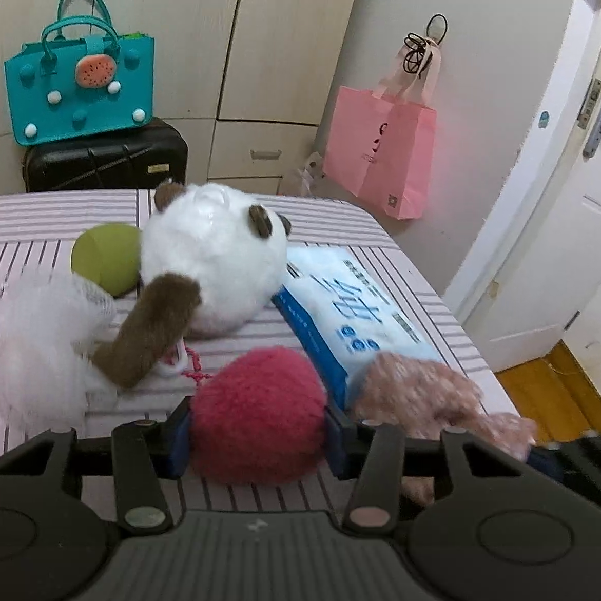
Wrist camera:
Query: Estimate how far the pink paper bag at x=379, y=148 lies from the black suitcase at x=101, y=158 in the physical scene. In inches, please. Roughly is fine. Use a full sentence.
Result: The black suitcase at x=101, y=158 and the pink paper bag at x=379, y=148 sit about 23 in from each other.
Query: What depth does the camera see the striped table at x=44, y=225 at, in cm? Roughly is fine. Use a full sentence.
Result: The striped table at x=44, y=225 appears at a camera distance of 24 cm.
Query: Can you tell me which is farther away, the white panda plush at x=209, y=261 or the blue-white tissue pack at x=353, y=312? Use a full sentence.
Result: Ranking the white panda plush at x=209, y=261 and the blue-white tissue pack at x=353, y=312 by depth, the farther comes out as the blue-white tissue pack.
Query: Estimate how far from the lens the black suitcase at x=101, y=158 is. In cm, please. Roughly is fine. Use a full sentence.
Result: The range from the camera to the black suitcase at x=101, y=158 is 65 cm.
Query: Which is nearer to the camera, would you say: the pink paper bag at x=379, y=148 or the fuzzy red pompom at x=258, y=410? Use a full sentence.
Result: Between the pink paper bag at x=379, y=148 and the fuzzy red pompom at x=258, y=410, the lens is nearest to the fuzzy red pompom.
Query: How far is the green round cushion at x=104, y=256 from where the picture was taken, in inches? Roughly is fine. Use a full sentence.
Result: The green round cushion at x=104, y=256 lies at roughly 7 in from the camera.
